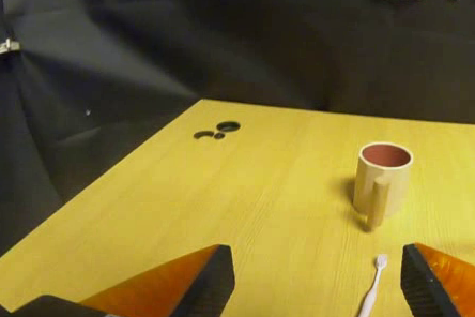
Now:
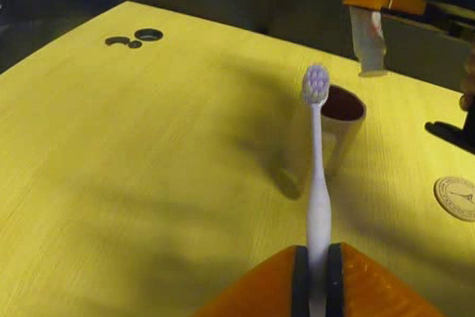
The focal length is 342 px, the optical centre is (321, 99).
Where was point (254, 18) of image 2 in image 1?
[312, 98]
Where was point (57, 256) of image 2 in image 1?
hidden
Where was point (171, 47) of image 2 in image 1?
[249, 134]
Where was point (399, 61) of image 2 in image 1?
[440, 111]
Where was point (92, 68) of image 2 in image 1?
[184, 159]
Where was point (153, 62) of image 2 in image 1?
[236, 148]
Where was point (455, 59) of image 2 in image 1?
out of view
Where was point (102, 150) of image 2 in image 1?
[209, 217]
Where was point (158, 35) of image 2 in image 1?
[237, 126]
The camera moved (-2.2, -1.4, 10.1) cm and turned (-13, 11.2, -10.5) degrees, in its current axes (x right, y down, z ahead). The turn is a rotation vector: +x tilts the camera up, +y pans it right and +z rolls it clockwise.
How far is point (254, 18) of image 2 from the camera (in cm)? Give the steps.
Match in image 1: (312, 98)
Lens distortion: too large to triangulate
Depth ≈ 64.6 cm
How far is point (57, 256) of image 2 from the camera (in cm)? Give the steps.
Match in image 1: hidden, so can't triangulate
Depth ≈ 19.4 cm
